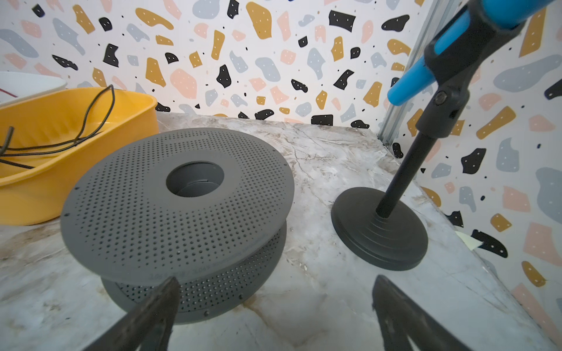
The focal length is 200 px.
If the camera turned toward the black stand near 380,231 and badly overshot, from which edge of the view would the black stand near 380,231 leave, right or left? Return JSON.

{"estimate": "left"}

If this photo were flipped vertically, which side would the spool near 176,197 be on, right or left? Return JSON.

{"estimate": "left"}

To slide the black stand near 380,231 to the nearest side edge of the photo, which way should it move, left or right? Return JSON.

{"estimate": "right"}

